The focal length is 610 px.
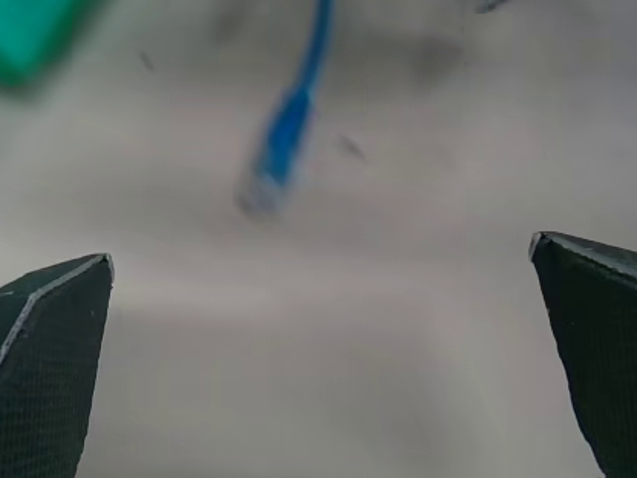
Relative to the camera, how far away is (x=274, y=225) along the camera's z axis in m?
0.16

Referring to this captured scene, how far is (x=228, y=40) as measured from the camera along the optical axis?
19.2 cm

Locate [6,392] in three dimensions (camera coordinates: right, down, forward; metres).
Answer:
(-0.034, 0.017, 0.062)

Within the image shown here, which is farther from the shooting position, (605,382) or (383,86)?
(383,86)

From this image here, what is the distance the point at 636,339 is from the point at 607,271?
0.01m

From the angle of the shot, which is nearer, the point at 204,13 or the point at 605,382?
the point at 605,382

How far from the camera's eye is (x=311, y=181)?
165 millimetres

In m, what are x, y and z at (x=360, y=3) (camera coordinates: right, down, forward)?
(0.013, -0.076, 0.196)

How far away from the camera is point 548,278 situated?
0.10 metres

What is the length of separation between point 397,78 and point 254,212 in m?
0.06

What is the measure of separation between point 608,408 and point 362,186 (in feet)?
0.30

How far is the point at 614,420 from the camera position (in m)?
0.08

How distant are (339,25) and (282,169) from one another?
0.06m

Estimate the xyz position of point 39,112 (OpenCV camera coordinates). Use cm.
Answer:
(-8.5, -3.9, 17.7)

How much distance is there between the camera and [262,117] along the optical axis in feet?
0.58

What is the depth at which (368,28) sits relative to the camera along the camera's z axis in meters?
0.19

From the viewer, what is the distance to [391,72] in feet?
0.60

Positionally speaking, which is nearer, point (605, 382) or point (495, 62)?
point (605, 382)

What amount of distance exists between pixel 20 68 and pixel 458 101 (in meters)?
0.13

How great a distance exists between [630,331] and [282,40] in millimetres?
145

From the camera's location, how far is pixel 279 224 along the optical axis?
157mm
